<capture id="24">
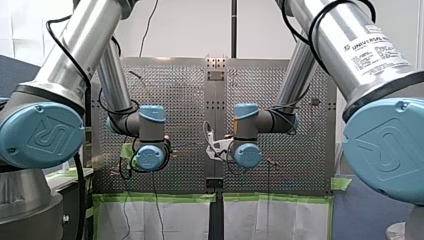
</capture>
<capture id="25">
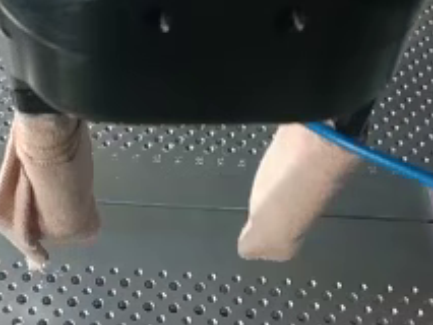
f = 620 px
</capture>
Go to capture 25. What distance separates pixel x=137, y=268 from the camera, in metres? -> 0.498 m
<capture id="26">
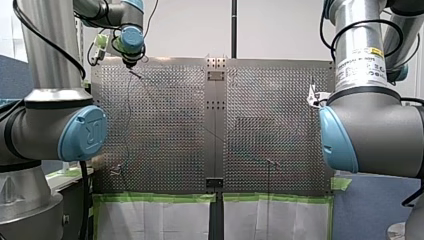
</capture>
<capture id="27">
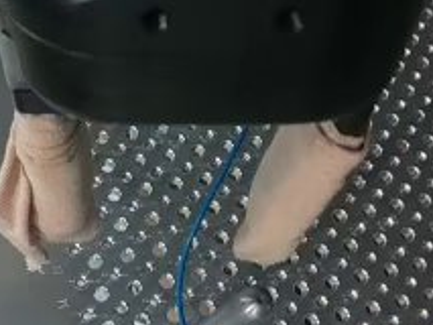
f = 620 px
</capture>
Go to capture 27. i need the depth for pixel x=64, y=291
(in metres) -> 0.351 m
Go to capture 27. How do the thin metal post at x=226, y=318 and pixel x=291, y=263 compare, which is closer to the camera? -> The thin metal post at x=226, y=318
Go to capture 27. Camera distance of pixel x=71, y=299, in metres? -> 0.350 m
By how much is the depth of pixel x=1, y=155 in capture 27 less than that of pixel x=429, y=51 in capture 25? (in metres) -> 0.342 m
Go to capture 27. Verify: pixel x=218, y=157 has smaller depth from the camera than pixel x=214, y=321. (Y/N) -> N
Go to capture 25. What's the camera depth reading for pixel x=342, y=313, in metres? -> 0.493 m
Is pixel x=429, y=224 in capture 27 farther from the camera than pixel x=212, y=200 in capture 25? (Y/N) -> N
